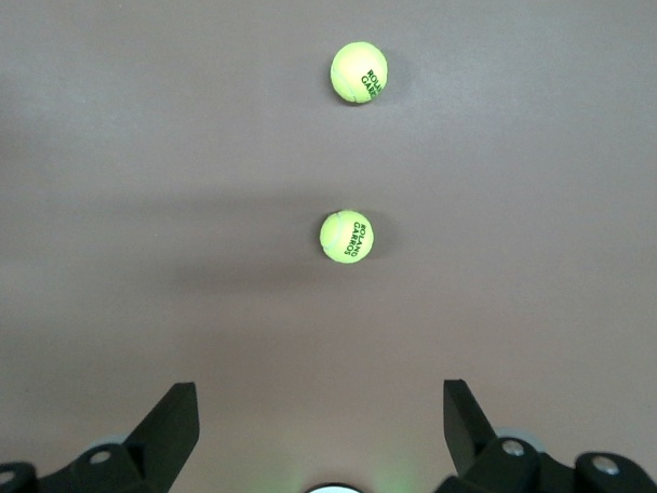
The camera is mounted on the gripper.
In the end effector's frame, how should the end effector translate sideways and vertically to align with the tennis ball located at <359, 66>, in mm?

26 mm to the right and 216 mm up.

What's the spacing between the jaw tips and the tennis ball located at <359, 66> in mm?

Approx. 402 mm.

